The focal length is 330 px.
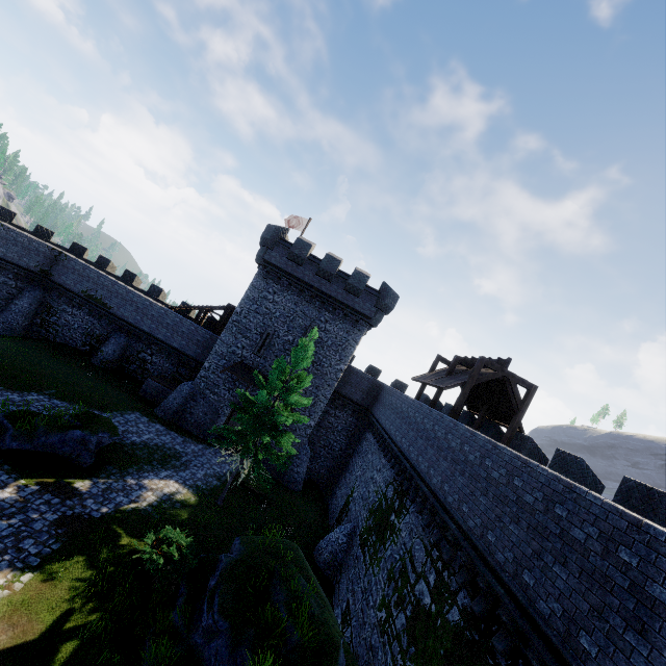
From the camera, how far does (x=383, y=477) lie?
61.2ft

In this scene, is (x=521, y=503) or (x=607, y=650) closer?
(x=607, y=650)

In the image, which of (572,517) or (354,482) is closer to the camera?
(572,517)

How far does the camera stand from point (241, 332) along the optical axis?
26156 millimetres

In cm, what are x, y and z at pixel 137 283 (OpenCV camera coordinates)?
(-2009, -509, 3428)

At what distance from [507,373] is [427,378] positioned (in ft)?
16.3

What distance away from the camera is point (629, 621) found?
16.0ft

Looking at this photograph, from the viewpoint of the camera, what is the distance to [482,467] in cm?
997

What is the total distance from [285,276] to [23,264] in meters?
22.3

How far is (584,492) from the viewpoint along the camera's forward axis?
6.56m

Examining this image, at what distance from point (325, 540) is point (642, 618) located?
1672cm

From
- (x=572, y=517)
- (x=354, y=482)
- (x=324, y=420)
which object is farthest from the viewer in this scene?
(x=324, y=420)

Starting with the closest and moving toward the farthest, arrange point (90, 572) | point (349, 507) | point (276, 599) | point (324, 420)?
point (276, 599)
point (90, 572)
point (349, 507)
point (324, 420)

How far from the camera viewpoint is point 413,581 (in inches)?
438

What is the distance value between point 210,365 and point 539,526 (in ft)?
77.0

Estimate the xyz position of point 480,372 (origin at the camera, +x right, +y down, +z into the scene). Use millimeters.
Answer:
(7614, 2018, 17219)

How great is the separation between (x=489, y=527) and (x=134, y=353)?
3012 cm

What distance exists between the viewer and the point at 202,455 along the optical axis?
22.5 m

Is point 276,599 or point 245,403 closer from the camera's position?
point 276,599

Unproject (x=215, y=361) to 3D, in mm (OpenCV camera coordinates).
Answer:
(-9130, 2232, 25969)

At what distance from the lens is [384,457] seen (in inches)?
795

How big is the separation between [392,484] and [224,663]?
1022 centimetres

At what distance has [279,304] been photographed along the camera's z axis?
26359 mm
